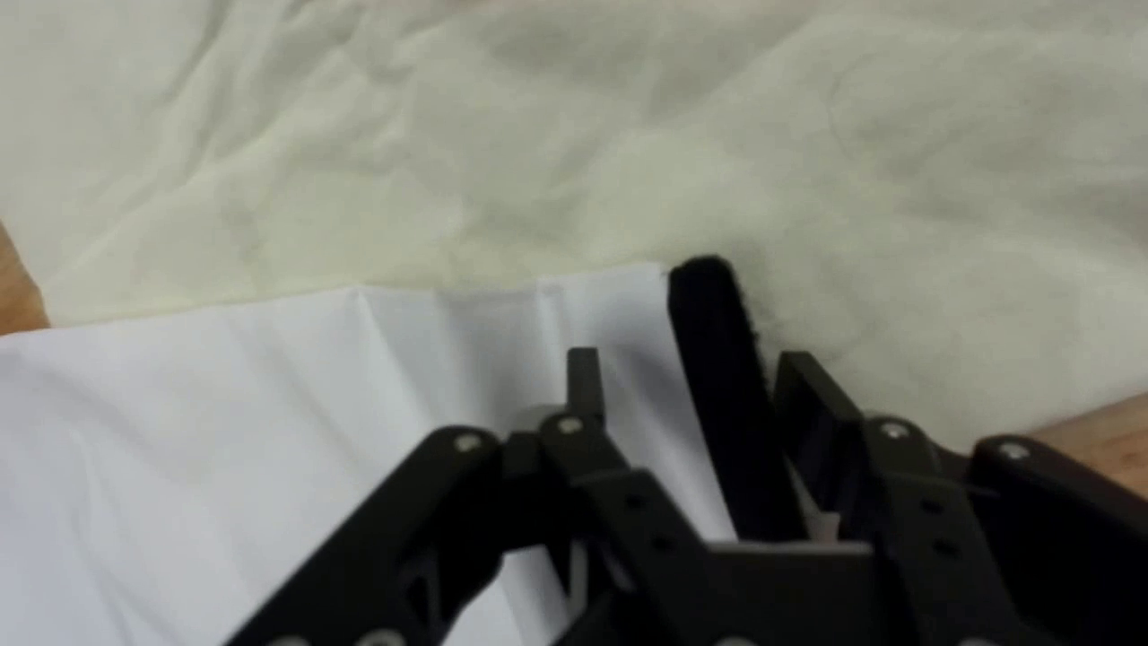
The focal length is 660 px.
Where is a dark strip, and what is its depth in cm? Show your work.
Position in the image: (728, 395)
Endpoints: (697, 413), (768, 393)
Apparent size = √((768 - 697)² + (413 - 393)²) = 74 px
Physical size ≈ 1.7 cm
Depth = focal length · physical size / apparent size = 660 · 1.7 / 74 = 15.2 cm
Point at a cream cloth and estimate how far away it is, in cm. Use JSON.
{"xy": [538, 152], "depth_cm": 17.7}
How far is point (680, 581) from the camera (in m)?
0.077
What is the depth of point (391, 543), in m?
0.091
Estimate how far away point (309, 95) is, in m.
0.196
